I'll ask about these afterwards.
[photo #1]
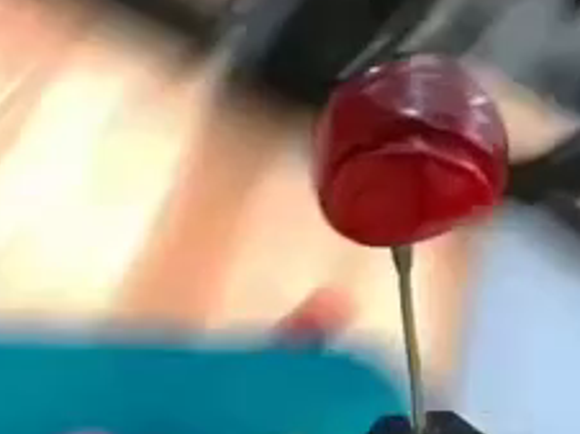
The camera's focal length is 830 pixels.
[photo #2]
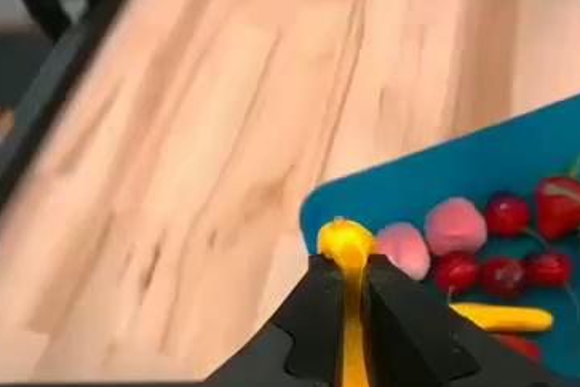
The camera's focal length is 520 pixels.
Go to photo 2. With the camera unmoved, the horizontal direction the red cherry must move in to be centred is left.
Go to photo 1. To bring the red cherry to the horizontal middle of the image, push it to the left.
